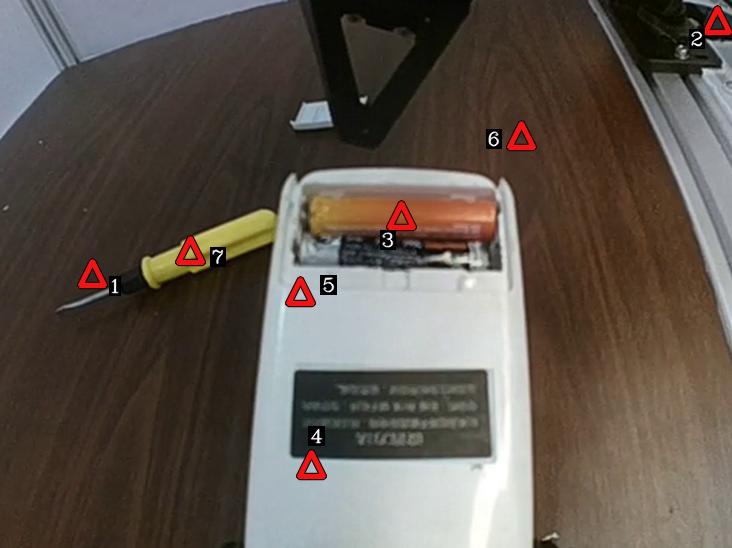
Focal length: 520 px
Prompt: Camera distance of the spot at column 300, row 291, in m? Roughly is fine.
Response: 0.10m

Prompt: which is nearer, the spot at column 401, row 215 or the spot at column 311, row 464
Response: the spot at column 311, row 464

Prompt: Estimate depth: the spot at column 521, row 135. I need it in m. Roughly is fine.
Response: 0.30m

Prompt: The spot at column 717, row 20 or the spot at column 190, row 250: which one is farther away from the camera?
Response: the spot at column 717, row 20

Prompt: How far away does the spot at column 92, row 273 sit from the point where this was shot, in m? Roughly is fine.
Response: 0.31m

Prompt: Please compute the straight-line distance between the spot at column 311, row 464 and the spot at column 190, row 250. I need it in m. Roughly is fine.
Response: 0.21m

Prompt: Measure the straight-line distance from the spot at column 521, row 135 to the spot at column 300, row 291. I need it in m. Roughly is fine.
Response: 0.24m

